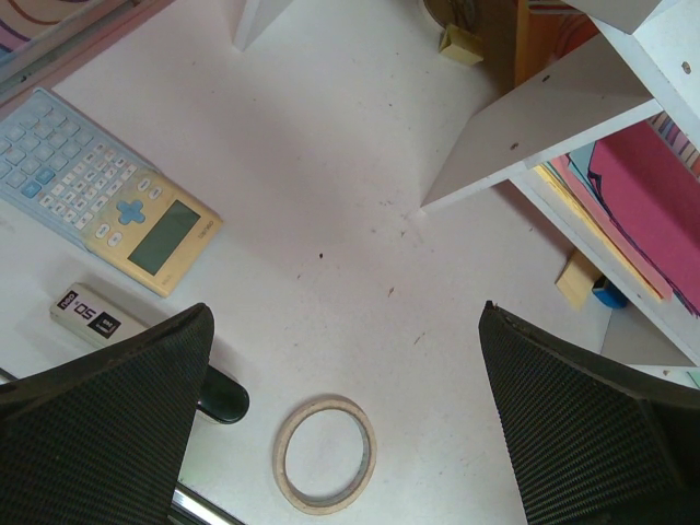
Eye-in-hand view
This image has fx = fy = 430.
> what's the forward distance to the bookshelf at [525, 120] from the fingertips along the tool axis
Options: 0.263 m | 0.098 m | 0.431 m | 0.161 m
0.263 m
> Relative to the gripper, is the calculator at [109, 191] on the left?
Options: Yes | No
Yes
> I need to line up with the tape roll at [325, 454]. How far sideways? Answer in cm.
2.0 cm left
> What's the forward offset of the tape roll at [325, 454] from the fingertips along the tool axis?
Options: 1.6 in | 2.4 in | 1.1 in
1.1 in
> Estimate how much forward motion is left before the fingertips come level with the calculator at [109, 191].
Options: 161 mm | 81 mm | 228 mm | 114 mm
161 mm
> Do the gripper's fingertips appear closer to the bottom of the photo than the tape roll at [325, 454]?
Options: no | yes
no
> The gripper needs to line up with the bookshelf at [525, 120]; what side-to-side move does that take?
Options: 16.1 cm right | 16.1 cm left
16.1 cm right
